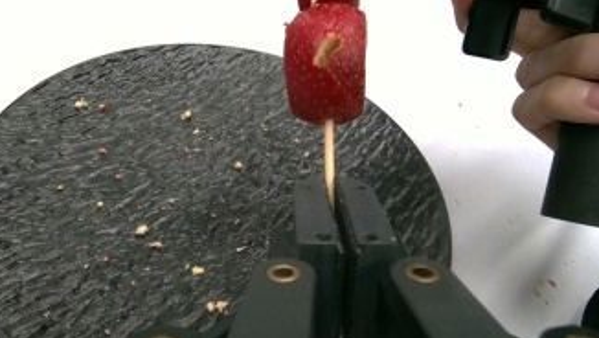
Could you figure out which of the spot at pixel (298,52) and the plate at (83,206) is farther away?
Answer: The plate at (83,206).
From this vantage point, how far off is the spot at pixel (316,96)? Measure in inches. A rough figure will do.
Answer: 4 inches.
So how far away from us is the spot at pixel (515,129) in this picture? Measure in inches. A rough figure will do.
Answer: 12 inches.
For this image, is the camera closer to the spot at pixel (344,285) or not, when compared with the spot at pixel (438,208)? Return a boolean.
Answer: True
